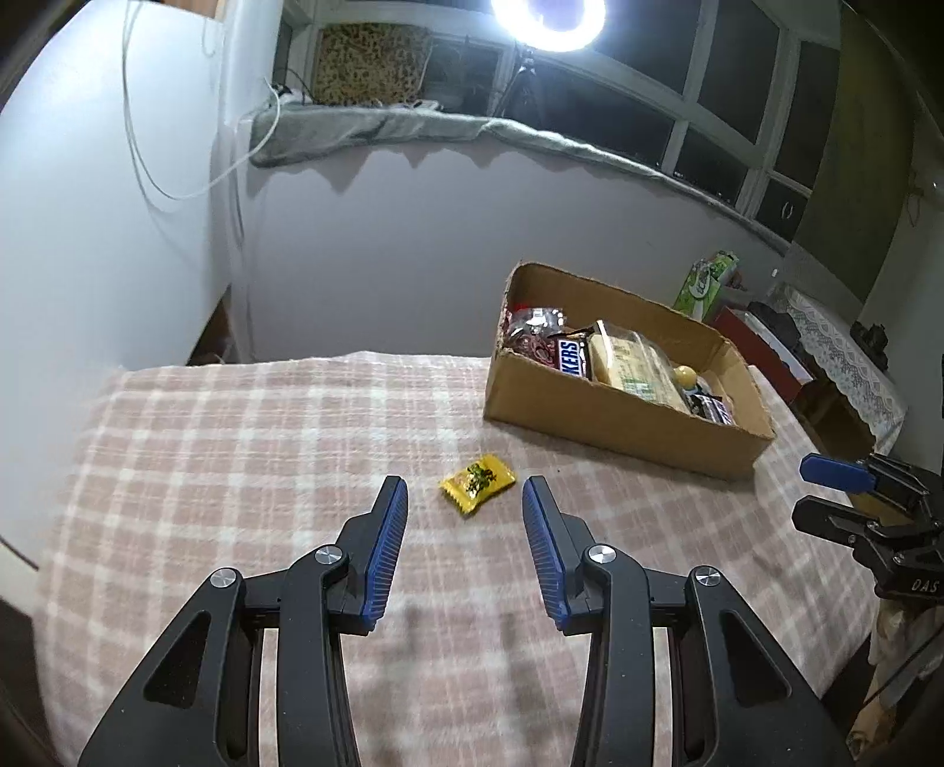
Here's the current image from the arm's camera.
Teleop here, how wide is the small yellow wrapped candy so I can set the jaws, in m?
About 0.026 m
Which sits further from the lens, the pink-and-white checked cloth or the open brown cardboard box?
The open brown cardboard box
